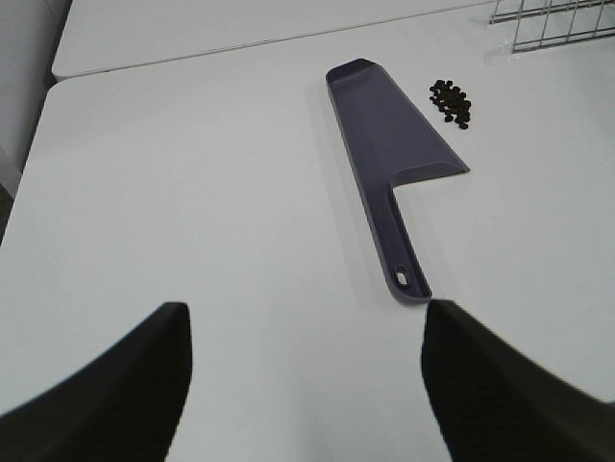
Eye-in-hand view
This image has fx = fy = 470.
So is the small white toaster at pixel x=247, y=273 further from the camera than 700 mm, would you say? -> small white toaster not found
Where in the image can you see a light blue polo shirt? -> not visible
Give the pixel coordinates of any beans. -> x=452, y=101
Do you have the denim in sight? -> no
